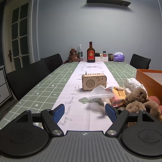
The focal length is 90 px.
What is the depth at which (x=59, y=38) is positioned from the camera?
3.924ft

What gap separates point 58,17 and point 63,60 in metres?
0.663

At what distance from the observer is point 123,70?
75.3cm

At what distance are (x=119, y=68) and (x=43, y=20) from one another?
125.5 centimetres

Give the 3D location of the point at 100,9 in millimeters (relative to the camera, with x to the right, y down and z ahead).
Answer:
(253, -985, 987)

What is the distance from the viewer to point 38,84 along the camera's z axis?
0.562m

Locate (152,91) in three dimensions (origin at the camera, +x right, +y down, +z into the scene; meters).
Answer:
(0.246, 0.036, 0.252)

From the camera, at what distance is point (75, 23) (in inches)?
43.18

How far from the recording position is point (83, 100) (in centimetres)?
37.5

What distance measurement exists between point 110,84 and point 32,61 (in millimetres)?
1325

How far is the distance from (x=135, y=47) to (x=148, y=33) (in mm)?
363

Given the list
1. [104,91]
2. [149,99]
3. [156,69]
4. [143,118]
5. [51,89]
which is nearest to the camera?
[143,118]

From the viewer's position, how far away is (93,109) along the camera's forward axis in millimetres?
316

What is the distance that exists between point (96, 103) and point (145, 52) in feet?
4.372

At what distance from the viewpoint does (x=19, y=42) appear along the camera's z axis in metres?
1.360

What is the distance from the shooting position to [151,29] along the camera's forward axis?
0.972 metres

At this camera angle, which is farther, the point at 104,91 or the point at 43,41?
the point at 43,41

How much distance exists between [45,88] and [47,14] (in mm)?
1228

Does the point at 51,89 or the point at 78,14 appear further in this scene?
the point at 78,14

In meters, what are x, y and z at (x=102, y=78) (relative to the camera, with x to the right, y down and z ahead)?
(0.102, -0.012, 0.428)

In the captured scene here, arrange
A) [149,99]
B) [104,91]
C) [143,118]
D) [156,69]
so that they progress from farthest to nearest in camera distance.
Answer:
1. [156,69]
2. [104,91]
3. [149,99]
4. [143,118]

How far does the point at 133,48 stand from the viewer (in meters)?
1.143

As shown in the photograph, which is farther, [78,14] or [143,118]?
[78,14]
